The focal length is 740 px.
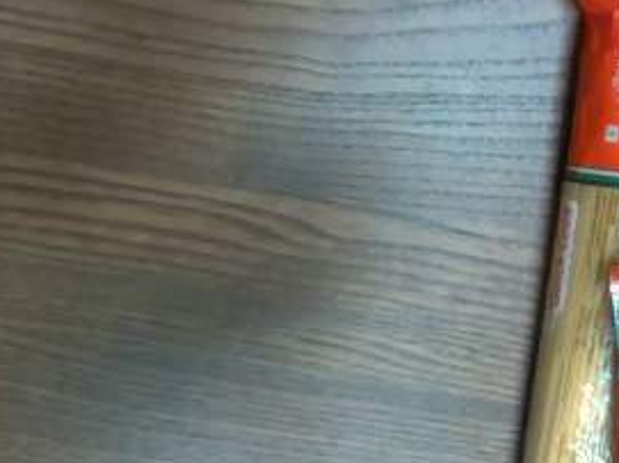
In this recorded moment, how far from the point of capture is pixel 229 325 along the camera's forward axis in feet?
0.98

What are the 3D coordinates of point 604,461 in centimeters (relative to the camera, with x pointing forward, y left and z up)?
(27.7, -11.3, -8.9)

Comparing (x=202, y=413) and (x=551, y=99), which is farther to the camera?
(x=202, y=413)

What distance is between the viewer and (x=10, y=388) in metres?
0.30

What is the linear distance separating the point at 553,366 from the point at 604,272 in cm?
4.3

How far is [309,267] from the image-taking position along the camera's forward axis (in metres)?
0.29

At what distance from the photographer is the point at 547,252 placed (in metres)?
0.29

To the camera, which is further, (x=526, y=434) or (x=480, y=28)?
(x=526, y=434)

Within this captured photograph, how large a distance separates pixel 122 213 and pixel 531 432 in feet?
0.61

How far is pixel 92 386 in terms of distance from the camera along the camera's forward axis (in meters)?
0.30

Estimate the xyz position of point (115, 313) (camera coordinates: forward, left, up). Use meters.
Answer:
(0.297, 0.078, -0.033)

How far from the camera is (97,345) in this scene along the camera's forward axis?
299mm

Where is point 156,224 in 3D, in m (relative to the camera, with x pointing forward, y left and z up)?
(0.291, 0.060, 0.002)

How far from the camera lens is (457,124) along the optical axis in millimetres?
286

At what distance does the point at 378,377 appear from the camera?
30.3 cm

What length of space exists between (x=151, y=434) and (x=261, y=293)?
78 mm

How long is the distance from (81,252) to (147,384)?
0.198ft

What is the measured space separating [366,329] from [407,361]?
0.02 metres

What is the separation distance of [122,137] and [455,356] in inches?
6.22

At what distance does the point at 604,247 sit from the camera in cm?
26.6

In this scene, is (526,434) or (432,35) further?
(526,434)
